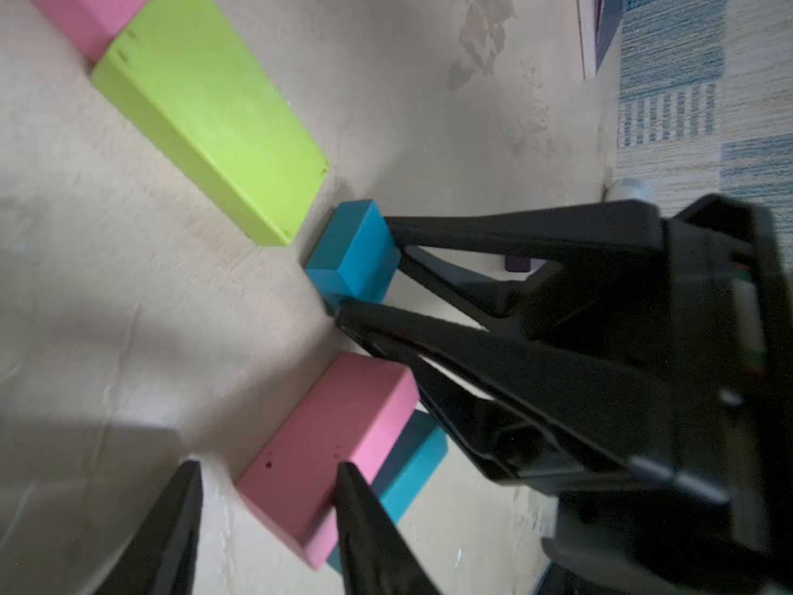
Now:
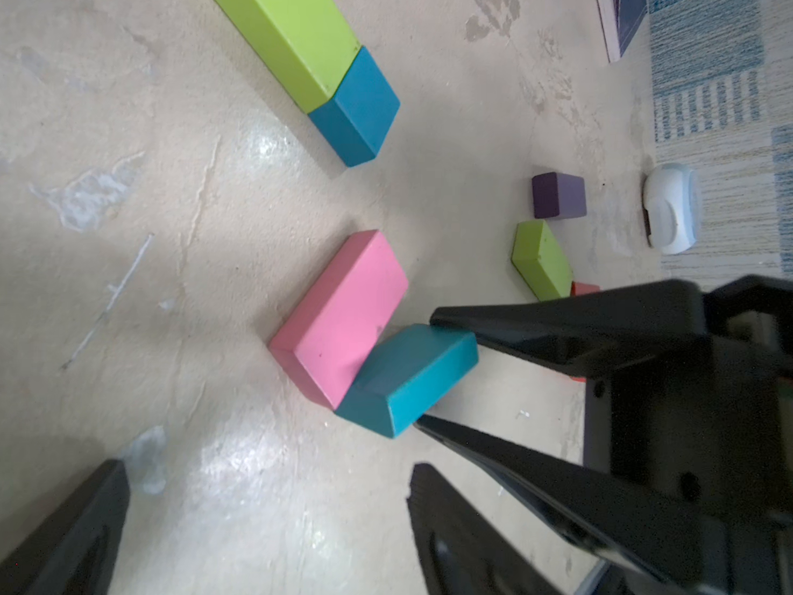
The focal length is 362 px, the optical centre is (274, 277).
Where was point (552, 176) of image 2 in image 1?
hidden
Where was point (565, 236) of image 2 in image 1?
hidden
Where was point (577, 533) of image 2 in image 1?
moved
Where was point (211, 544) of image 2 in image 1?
out of view
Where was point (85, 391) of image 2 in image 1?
out of view
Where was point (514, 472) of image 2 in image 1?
moved
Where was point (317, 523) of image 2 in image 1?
out of view
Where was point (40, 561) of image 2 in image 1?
on the gripper
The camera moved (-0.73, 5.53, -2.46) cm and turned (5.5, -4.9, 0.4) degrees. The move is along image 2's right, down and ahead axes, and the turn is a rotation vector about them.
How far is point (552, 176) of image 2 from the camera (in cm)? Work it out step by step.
In image 1: hidden, so can't triangulate
Estimated depth ≈ 24.8 cm
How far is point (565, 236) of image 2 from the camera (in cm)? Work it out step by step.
In image 1: hidden, so can't triangulate
Estimated depth ≈ 28.5 cm
